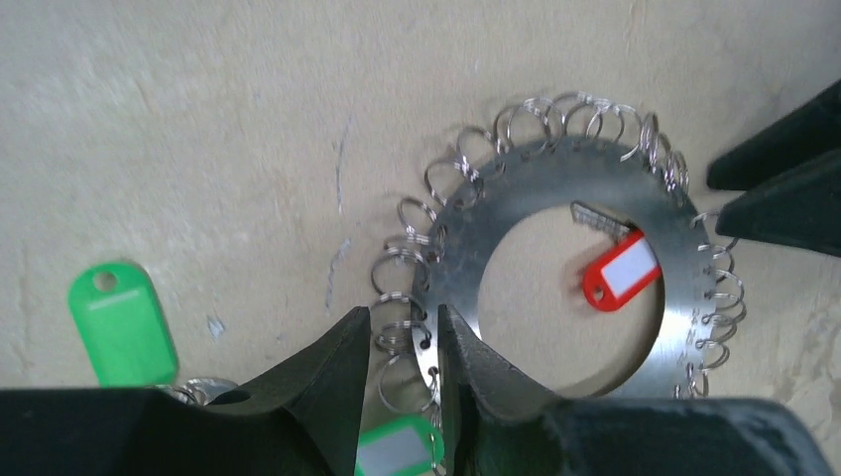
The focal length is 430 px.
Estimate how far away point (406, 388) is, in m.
0.171
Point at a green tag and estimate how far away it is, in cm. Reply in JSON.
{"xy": [112, 299], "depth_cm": 13.5}
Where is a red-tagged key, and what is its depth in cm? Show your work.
Location: (623, 272)
Edges: (587, 299), (651, 250)
Apparent size = sqrt((651 - 587)^2 + (299 - 250)^2) = 81 px
Actual size: about 3.7 cm
Distance from the camera = focal length * actual size / apparent size = 430 * 3.7 / 81 = 19.6 cm
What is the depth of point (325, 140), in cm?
15.5
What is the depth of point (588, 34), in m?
0.175
